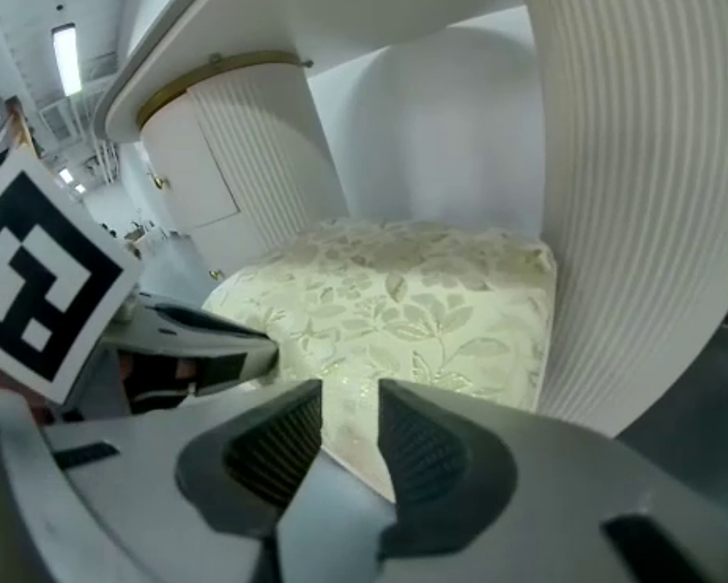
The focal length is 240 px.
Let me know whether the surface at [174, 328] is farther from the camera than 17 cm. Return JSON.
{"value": false}
